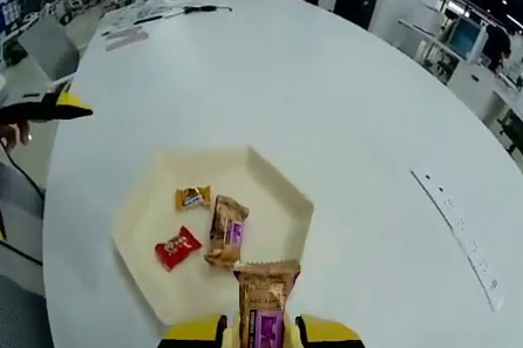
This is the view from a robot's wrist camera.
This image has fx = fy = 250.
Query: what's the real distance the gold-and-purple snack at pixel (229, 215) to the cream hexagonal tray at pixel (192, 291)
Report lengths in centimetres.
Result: Roughly 8.8 cm.
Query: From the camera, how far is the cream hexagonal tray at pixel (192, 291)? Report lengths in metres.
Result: 0.235 m from the camera.
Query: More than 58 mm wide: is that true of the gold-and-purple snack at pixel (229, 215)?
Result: no
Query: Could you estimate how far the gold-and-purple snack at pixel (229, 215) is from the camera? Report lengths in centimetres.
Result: Looks like 25.8 cm.
